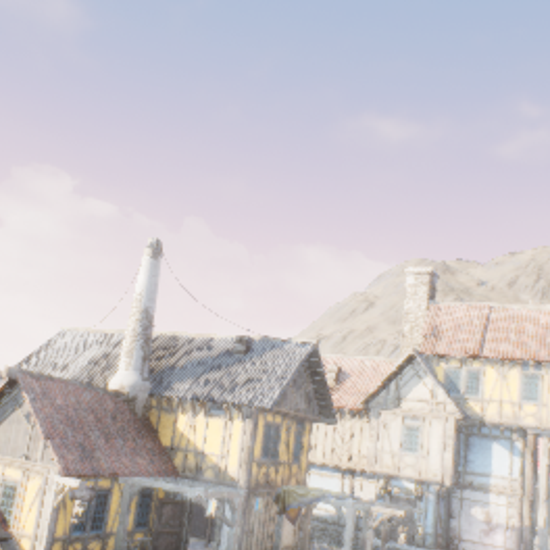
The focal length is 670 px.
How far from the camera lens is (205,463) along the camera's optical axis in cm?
2443

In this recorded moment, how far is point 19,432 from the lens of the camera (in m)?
20.3

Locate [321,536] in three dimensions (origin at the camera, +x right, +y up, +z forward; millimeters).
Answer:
(2288, -13641, 34377)

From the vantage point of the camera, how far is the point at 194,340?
29.2 metres

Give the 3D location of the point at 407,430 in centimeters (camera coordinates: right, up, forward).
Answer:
(617, -755, 3228)

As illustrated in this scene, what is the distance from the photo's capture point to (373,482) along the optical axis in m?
34.1

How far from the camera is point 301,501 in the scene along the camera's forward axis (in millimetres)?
25302

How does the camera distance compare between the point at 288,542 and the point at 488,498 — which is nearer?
the point at 288,542

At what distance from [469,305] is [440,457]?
27.0 feet

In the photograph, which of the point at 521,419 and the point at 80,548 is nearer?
the point at 80,548

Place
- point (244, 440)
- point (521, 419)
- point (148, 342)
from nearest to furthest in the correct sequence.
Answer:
point (244, 440) < point (148, 342) < point (521, 419)

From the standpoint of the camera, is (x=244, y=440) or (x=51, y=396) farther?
(x=244, y=440)

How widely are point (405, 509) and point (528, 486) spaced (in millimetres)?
7156

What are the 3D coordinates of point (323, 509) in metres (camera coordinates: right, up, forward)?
(2.43, -12.42, 34.93)

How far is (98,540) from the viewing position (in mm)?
20983

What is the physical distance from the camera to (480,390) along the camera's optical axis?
31831 millimetres

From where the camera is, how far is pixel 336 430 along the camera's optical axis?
115 feet

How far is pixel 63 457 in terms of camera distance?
19.5 metres

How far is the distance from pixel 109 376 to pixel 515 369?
60.3 feet

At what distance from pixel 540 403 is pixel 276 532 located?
13465mm

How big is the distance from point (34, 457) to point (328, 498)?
437 inches

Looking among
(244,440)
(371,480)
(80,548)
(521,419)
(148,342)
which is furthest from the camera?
(371,480)

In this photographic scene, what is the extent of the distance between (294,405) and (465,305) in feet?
41.6
